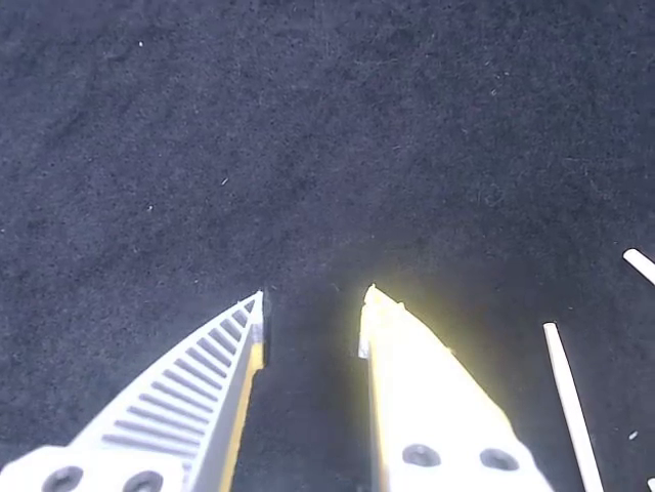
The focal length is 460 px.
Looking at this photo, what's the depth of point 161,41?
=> About 6.3 in.
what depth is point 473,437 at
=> It's about 3.2 in away.
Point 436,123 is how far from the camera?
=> About 6.5 in.
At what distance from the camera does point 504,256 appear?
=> Looks like 6.6 in.
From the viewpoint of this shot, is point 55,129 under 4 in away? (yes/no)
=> No
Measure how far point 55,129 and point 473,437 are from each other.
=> I get 6.1 in.
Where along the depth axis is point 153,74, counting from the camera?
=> 6.3 in.
